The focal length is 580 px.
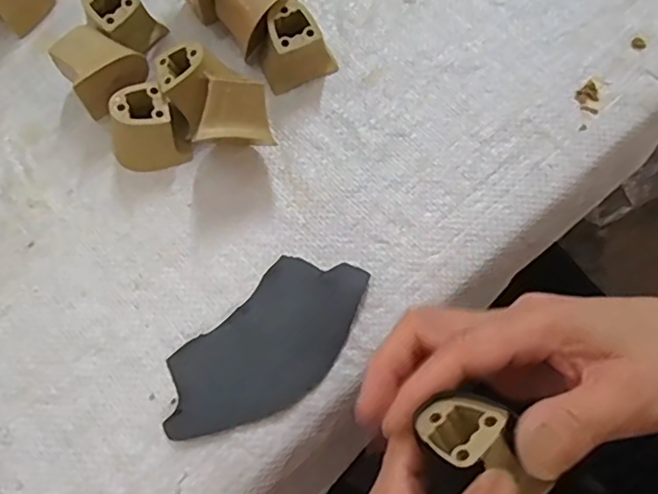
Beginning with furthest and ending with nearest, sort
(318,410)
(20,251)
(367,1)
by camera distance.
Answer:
(367,1)
(20,251)
(318,410)

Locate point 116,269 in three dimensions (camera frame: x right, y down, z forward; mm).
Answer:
(-121, 13, 333)

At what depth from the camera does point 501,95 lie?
1.178 ft

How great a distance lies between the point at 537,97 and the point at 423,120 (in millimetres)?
72

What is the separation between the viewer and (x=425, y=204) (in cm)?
33.8

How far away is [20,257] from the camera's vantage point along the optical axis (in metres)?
0.335

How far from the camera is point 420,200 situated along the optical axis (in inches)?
13.33

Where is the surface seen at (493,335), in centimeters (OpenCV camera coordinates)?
(6.1, 3.3, 21.7)

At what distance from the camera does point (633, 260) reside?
1045 mm

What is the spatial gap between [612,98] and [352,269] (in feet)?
0.632

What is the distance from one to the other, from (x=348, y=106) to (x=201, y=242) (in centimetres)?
12.2

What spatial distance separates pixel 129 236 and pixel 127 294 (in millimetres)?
34

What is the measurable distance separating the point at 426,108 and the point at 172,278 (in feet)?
0.600

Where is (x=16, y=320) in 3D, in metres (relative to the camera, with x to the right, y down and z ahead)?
(-0.174, 0.041, 0.324)

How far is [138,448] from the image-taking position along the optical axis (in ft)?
0.983

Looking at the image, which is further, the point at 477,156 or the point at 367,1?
the point at 367,1

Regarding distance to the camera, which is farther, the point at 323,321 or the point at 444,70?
the point at 444,70

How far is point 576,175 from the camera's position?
1.127ft

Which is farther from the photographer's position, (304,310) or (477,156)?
(477,156)

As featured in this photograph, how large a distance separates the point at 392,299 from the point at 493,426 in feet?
0.424

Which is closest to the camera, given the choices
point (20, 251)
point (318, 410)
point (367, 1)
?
point (318, 410)

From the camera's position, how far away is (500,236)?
332mm

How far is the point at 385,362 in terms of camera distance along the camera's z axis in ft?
0.813
